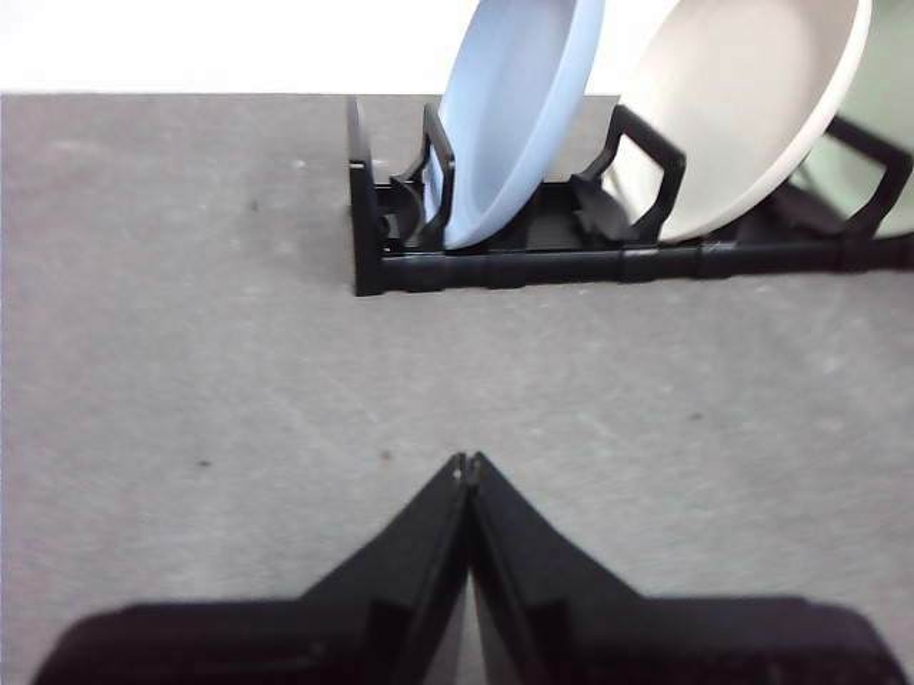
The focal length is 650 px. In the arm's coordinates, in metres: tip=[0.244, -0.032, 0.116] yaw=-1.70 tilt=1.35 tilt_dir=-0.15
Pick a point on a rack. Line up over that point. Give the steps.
Rack: pixel (573, 234)
Spot straight below the gripper: below the image
Error right in the image ≈ 0.079 m
Error up in the image ≈ 0.329 m
Image right, in the arm's axes = (cos(yaw), sin(yaw)) = (cos(-1.70), sin(-1.70)) = (-0.129, -0.992)
Image up, in the arm's axes = (-sin(yaw), cos(yaw)) = (0.992, -0.129)
Move = error right × image right + error up × image up = 0.079 × (-0.129, -0.992) + 0.329 × (0.992, -0.129) = (0.316, -0.121) m
Goal = tip + move = (0.244, -0.032) + (0.316, -0.121) = (0.560, -0.153) m
Length of the move = √(0.316² + (-0.121)²) = 0.338 m
Already lined up (within 0.02 m)? 0.338 ≥ 0.02, so no
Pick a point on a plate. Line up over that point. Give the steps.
Plate: pixel (740, 79)
Spot straight below the gripper: below the image
Error right in the image ≈ 0.175 m
Error up in the image ≈ 0.359 m
Image right, in the arm's axes = (cos(yaw), sin(yaw)) = (cos(-1.70), sin(-1.70)) = (-0.129, -0.992)
Image up, in the arm's axes = (-sin(yaw), cos(yaw)) = (0.992, -0.129)
Move = error right × image right + error up × image up = 0.175 × (-0.129, -0.992) + 0.359 × (0.992, -0.129) = (0.334, -0.220) m
Goal = tip + move = (0.244, -0.032) + (0.334, -0.220) = (0.578, -0.252) m
Length of the move = √(0.334² + (-0.220)²) = 0.400 m
Already lined up (within 0.02 m)? 0.400 ≥ 0.02, so no
